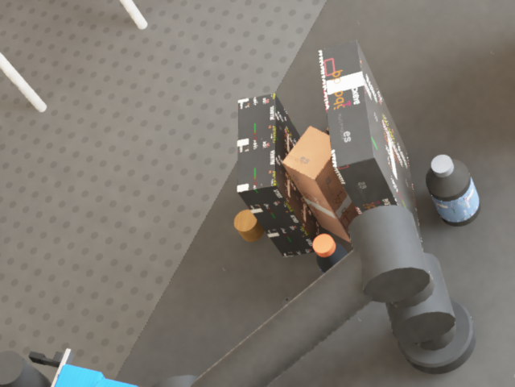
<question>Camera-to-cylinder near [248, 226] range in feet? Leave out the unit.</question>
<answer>6.2</answer>
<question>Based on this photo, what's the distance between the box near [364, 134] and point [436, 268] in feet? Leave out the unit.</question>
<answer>0.7</answer>
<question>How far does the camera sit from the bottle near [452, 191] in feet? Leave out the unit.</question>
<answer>5.7</answer>
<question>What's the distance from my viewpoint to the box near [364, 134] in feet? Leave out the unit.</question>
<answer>5.2</answer>
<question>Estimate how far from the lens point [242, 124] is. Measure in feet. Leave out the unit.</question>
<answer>5.8</answer>
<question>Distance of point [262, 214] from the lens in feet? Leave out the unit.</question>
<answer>5.8</answer>
